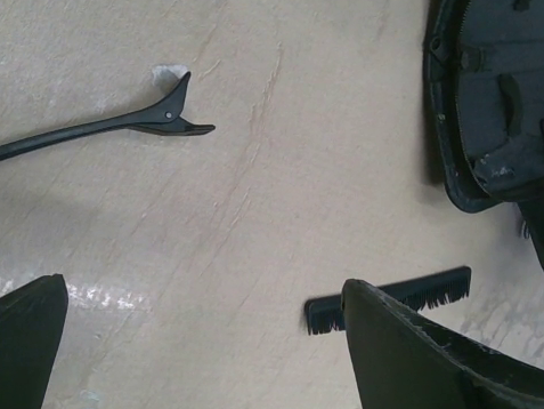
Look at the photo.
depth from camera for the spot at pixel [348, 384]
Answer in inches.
about 13.0 in
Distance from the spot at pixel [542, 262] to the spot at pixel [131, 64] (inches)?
about 14.2 in
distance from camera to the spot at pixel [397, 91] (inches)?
about 11.7 in
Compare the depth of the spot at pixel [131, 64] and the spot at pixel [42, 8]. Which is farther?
the spot at pixel [131, 64]
